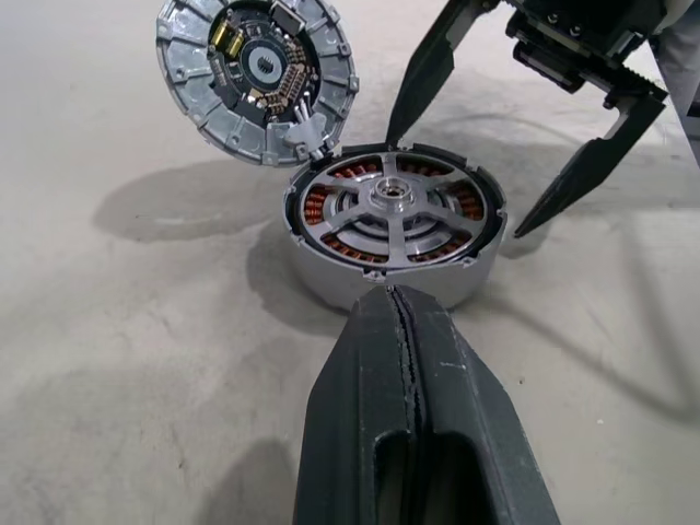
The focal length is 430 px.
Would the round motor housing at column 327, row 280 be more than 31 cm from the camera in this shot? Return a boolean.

False

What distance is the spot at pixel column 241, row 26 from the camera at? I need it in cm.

18.8 cm

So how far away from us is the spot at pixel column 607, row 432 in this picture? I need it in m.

0.138 m

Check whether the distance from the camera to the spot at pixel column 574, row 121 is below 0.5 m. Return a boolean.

True

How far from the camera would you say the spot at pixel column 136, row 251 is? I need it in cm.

20.4 cm

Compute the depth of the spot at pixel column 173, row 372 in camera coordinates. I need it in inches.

6.2 in

